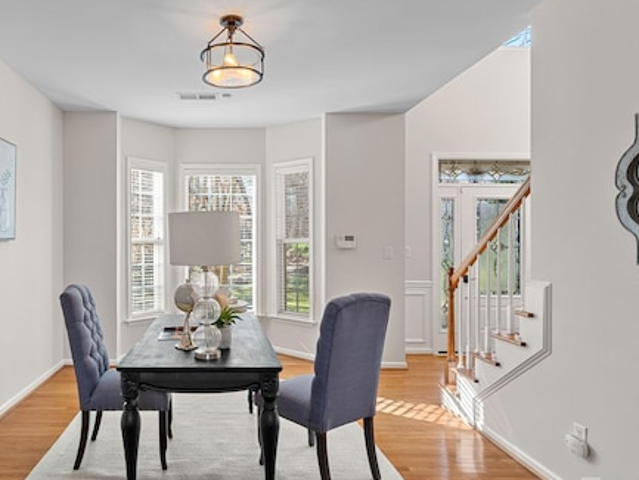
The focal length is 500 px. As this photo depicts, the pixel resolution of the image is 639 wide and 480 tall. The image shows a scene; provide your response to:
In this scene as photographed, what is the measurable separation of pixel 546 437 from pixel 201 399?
7.78 ft

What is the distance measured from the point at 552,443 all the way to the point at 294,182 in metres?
3.54

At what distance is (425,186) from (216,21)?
3380mm

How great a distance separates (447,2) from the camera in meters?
2.84

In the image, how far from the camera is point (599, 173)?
96.8 inches

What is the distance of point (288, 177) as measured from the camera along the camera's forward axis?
5.51 metres

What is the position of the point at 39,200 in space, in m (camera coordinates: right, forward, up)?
(-2.42, 4.10, 0.34)

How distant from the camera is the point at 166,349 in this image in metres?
2.41

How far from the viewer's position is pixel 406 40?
3.34 meters

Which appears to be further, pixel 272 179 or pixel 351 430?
pixel 272 179

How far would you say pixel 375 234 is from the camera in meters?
5.04

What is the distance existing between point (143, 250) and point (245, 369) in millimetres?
3453

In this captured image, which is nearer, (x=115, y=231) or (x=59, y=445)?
(x=59, y=445)

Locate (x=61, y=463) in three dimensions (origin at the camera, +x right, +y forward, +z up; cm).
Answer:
(-143, 261, -123)

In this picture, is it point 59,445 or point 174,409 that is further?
point 174,409

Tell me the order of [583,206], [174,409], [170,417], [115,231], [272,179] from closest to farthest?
[583,206] → [170,417] → [174,409] → [115,231] → [272,179]

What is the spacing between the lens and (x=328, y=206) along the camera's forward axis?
16.3ft

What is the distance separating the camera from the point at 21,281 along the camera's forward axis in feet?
12.2

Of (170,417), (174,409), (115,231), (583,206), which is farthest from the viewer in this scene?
(115,231)

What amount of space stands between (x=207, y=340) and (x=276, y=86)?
255 centimetres

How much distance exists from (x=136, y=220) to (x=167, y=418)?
2744 millimetres

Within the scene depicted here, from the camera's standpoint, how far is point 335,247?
500cm

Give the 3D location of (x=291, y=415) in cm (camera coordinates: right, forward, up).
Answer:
(-15, 253, -89)
